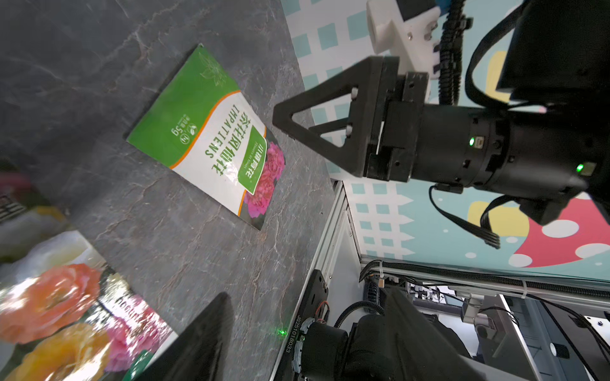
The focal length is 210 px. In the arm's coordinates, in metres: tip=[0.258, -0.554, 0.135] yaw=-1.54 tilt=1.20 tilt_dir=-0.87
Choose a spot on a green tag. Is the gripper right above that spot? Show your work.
Green tag: pixel (253, 163)
Going straight down, the gripper lands at: (154, 275)
Offset right in the image ≈ 0.086 m
Offset up in the image ≈ 0.093 m
Image right, in the arm's axes = (cos(yaw), sin(yaw)) = (cos(-1.54), sin(-1.54)) = (0.031, -1.000)
Image up, in the arm's axes = (-sin(yaw), cos(yaw)) = (1.000, 0.031)
Move = offset right * image right + offset up * image up = 0.086 * (0.031, -1.000) + 0.093 * (1.000, 0.031) = (0.096, -0.083) m
Target = tip + move = (0.258, -0.554) + (0.096, -0.083) = (0.354, -0.637) m
Length of the move = sqrt(0.096^2 + (-0.083)^2) = 0.127 m
Lined up (within 0.02 m)? 0.127 >= 0.02, so no
